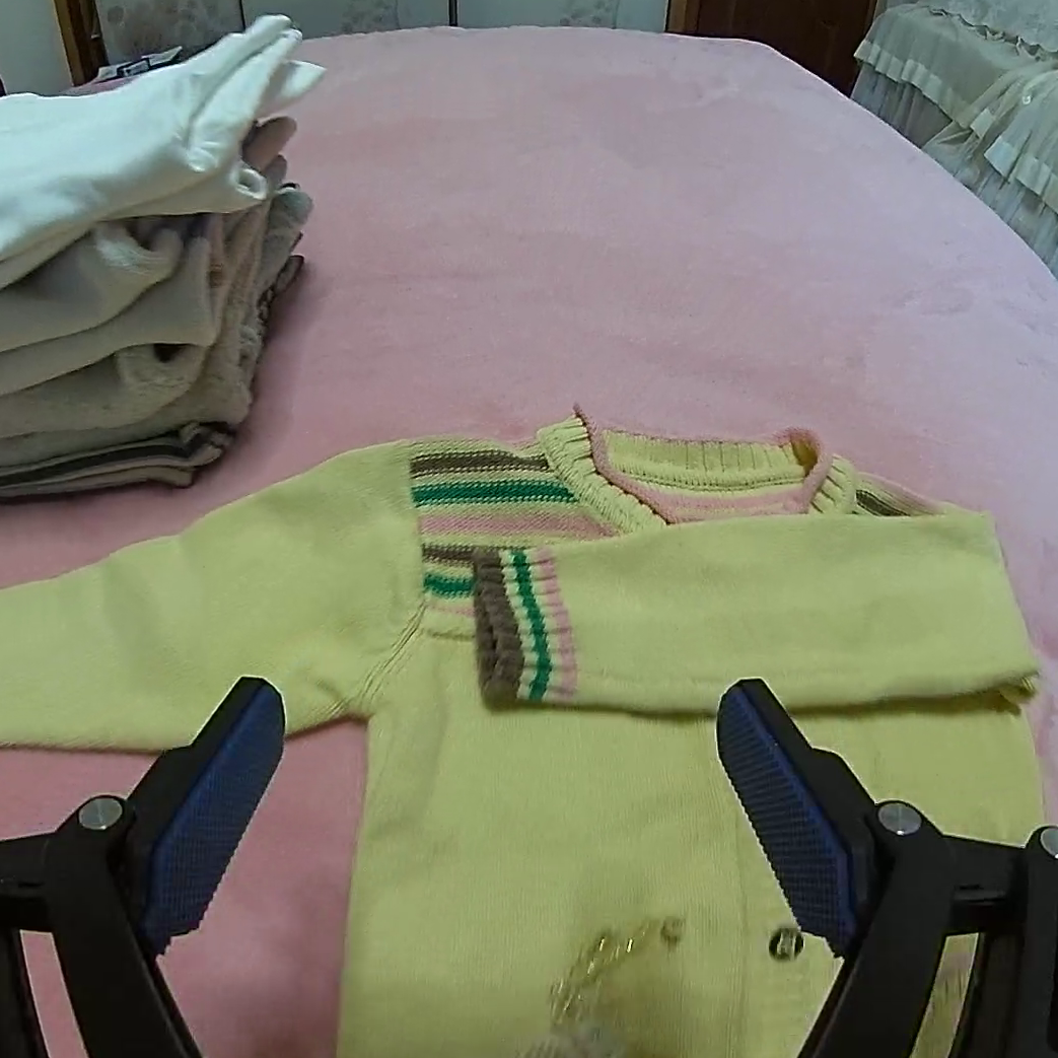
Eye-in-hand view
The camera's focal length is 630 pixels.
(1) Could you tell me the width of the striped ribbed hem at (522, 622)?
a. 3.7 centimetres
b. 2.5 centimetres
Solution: a. 3.7 centimetres
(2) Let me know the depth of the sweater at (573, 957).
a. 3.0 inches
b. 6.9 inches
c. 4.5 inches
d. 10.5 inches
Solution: b. 6.9 inches
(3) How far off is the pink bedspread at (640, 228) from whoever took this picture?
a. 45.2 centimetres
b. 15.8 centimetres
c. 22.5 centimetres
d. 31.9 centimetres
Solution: a. 45.2 centimetres
